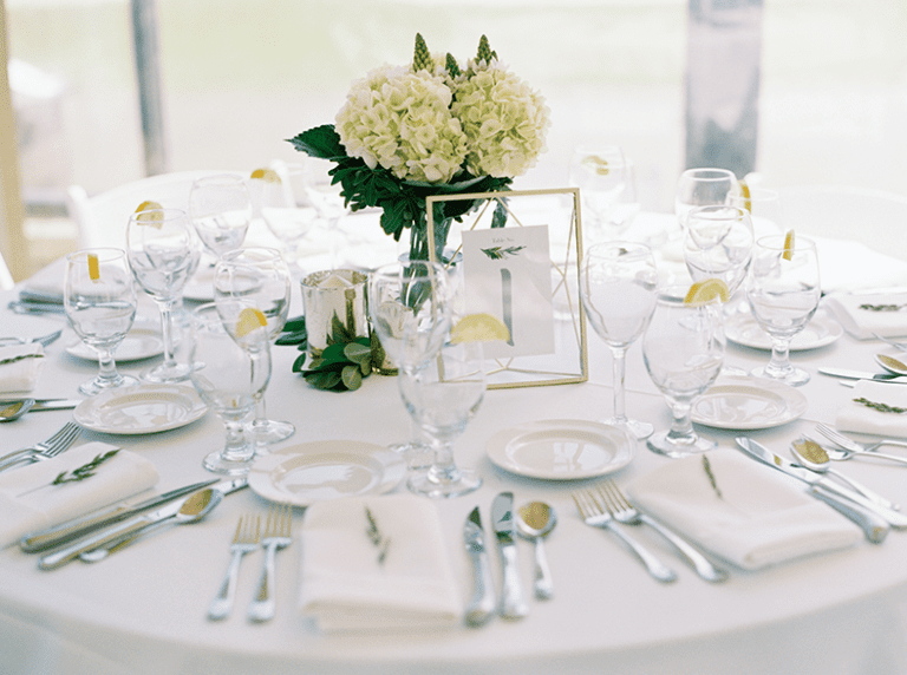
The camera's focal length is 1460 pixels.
Taking depth into account, the wine glass at (416, 310) and the white table number card at (511, 286) are 0.3 meters apart.
The white table number card at (511, 286) is at a depth of 1.7 meters.
In camera coordinates, the silverware at (99, 518) has a depth of 1.4 meters.
The estimated depth of the silver fork at (672, 537) from the camera is 1.3 meters.
In camera coordinates, the white dinner plate at (326, 471) has a depth of 1.5 meters.
Looking through the camera, the wine glass at (416, 310) is about 1.5 meters away.
The white dinner plate at (326, 471) and the silverware at (99, 518) are 0.2 meters apart.
In the real scene, the white folded napkin at (741, 510) and the point at (287, 382) are separated by 0.6 meters, point to point.
